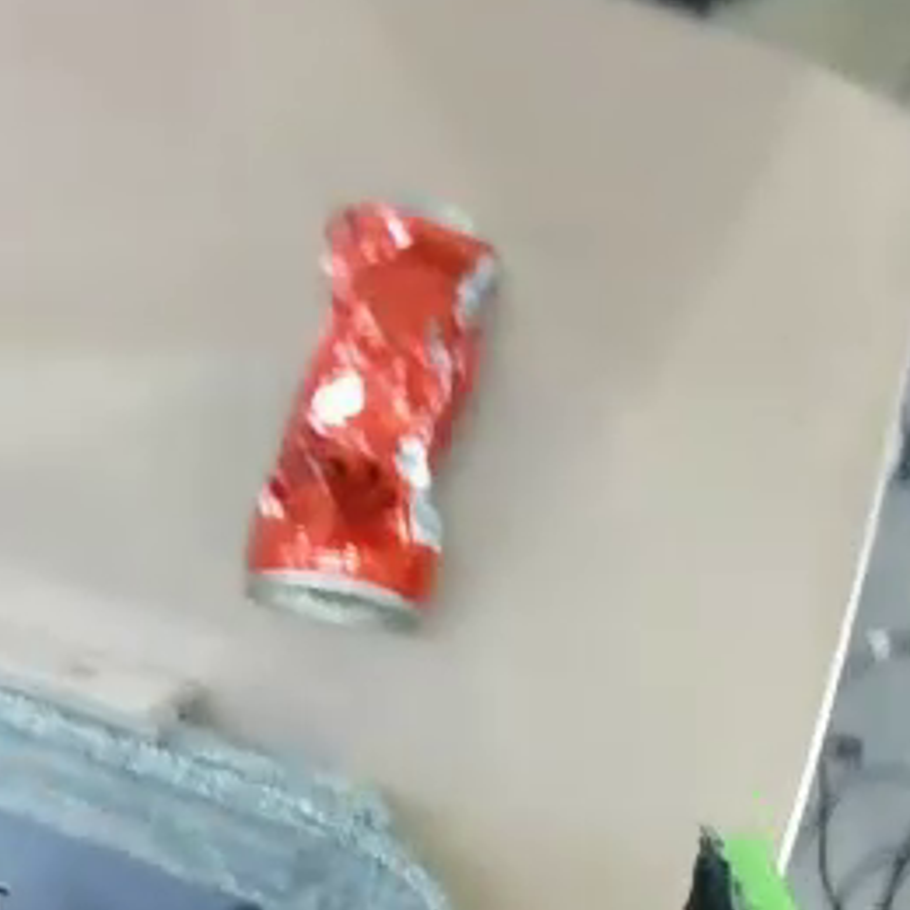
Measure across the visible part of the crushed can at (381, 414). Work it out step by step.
Real span: about 4.6 cm
Edges: (298, 394), (454, 433)
Span in pixels = sqrt((454 - 298)^2 + (433 - 394)^2) = 161 px
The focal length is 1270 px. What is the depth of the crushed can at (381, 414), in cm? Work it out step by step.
Distance = focal length * real span / span in pixels = 1270 * 4.6 / 161 = 36.3 cm
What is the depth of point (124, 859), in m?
0.35
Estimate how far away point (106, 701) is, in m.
0.36
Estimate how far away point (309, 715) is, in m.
0.37
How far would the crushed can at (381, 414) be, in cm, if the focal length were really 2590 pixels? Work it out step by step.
Distance = focal length * real span / span in pixels = 2590 * 4.6 / 161 = 74.0 cm
